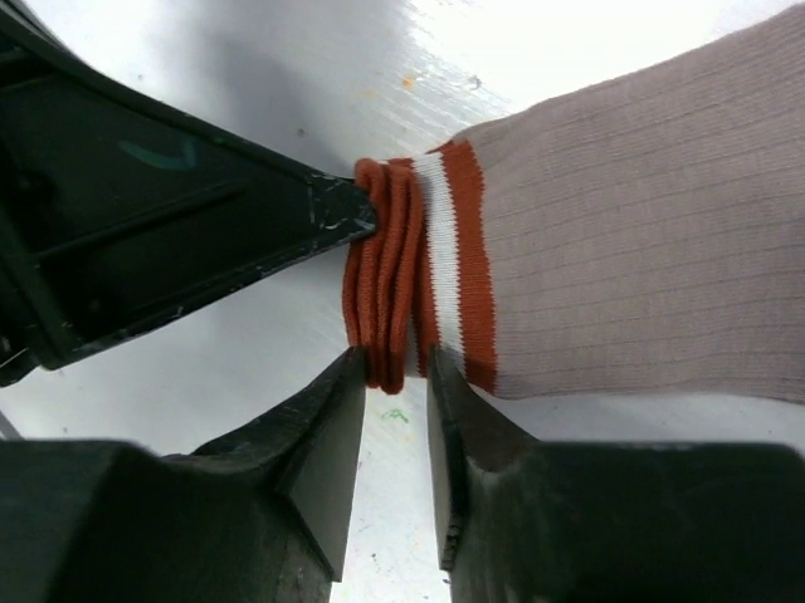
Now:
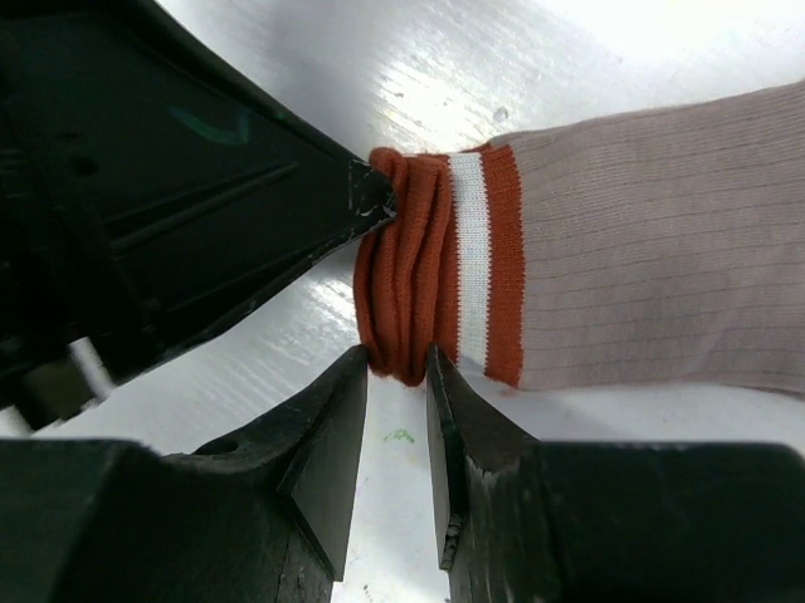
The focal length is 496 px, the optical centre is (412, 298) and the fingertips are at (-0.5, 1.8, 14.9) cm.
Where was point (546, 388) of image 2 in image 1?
[525, 396]
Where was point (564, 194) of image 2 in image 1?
[519, 186]
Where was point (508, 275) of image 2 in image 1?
[476, 277]
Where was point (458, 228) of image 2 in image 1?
[428, 231]
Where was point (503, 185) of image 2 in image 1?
[466, 183]
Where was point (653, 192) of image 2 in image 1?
[619, 174]
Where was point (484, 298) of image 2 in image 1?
[455, 302]
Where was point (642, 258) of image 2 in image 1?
[619, 249]
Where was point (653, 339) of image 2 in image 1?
[639, 342]
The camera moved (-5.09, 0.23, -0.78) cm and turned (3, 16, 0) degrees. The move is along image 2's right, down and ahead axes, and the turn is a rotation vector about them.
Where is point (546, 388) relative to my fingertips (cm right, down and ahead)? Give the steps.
In image 1: (525, 396)
Lens distortion: small
Without the rotation = (525, 396) rotated by (-3, -16, 0) degrees = (385, 421)
Parallax in x = 385 − 546 = -161 px
Pixels from centre = 385 − 412 = -27 px
Depth = (focal length × move right − pixels from centre × move ahead) ÷ parallax = (496 × (-5.09) − (-27) × (-0.78)) ÷ (-161) = (-2524.64 − 21.06) ÷ (-161) = -2545.7 ÷ (-161) = 15.8 cm
Right of the camera = (x − centre x) × depth ÷ focal length = (546 − 412) × 15.8 ÷ 496 = 4.3 cm
Down from the camera = (y − centre y) × depth ÷ focal length = (388 − 298) × 15.8 ÷ 496 = 2.9 cm
Offset = (right, down, depth) − fingertips = (4.3, 2.9, 15.8) − (-0.5, 1.8, 14.9) = (4.8, 1.1, 0.9) cm
Would the fingertips close on that exact spot? maybe
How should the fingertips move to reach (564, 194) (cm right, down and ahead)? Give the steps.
In image 1: (519, 186)
Lens distortion: small
Without the rotation = (519, 186) rotated by (-3, -16, 0) degrees = (378, 215)
Parallax in x = 378 − 564 = -186 px
Pixels from centre = 378 − 412 = -34 px
Depth = (focal length × move right − pixels from centre × move ahead) ÷ parallax = (496 × (-5.09) − (-34) × (-0.78)) ÷ (-186) = (-2524.64 − 26.52) ÷ (-186) = -2551.16 ÷ (-186) = 13.7 cm
Right of the camera = (x − centre x) × depth ÷ focal length = (564 − 412) × 13.7 ÷ 496 = 4.2 cm
Down from the camera = (y − centre y) × depth ÷ focal length = (194 − 298) × 13.7 ÷ 496 = -2.9 cm
Offset = (right, down, depth) − fingertips = (4.2, -2.9, 13.7) − (-0.5, 1.8, 14.9) = (4.7, -4.7, -1.2) cm
Would the fingertips close on that exact spot? no
